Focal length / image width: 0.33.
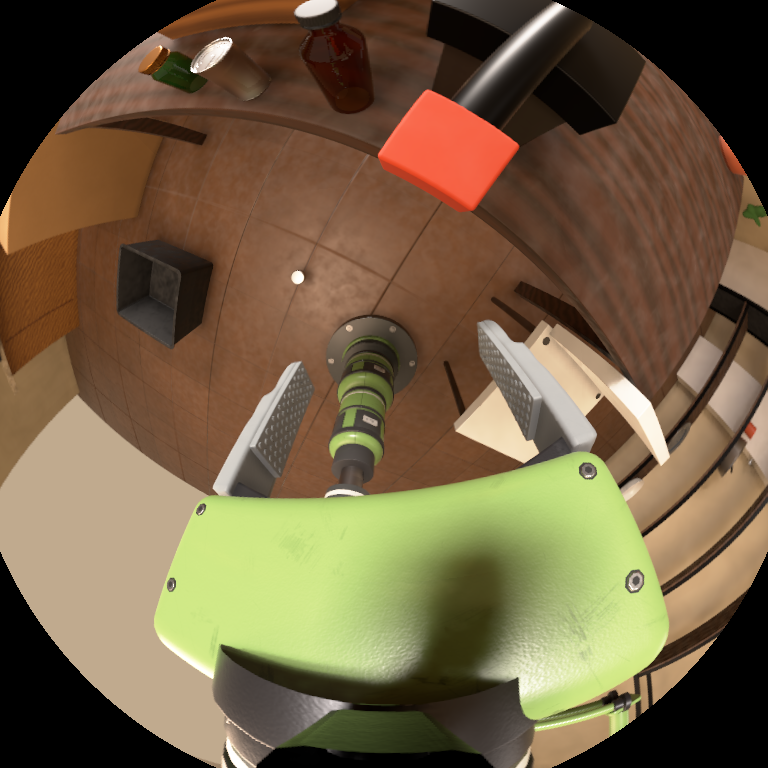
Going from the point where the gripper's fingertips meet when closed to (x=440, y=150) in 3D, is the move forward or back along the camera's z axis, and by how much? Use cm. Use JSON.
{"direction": "back", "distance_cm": 8.1}

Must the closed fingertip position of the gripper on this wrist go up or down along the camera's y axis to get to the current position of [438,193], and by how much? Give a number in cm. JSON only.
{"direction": "up", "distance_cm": 6.3}

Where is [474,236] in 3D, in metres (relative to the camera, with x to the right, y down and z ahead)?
(0.365, -0.594, 0.853)

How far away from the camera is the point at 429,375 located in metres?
1.217

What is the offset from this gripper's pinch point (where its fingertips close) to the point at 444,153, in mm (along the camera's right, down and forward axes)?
(19, -71, -80)

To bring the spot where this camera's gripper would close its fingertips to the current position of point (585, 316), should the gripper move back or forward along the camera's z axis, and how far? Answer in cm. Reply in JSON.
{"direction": "forward", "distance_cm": 15.6}

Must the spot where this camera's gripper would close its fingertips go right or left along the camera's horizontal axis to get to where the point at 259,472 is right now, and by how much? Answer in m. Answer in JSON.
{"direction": "left", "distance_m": 0.056}

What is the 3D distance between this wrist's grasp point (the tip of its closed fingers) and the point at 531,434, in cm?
8.8

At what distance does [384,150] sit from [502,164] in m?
0.046

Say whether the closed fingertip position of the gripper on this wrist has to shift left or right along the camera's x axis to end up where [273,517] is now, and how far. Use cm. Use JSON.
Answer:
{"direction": "left", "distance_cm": 2.8}

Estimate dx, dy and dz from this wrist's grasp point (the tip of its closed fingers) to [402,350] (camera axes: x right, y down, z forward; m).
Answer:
(0.078, -0.132, 0.955)

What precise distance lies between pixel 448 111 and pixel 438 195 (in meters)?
0.040

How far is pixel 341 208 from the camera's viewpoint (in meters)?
0.817

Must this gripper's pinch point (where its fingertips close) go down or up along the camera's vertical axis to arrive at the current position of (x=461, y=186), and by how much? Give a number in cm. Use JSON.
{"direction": "up", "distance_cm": 6.0}

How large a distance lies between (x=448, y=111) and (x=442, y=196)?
3.9 cm

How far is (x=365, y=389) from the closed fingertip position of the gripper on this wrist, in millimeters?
673

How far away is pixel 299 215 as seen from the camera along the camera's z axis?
82.8 centimetres

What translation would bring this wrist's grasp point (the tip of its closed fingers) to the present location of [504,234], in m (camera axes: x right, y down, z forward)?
(0.151, -0.176, 0.113)

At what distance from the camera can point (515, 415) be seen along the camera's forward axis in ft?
0.306

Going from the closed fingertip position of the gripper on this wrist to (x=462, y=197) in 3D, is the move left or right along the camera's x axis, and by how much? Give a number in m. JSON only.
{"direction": "right", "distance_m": 0.027}
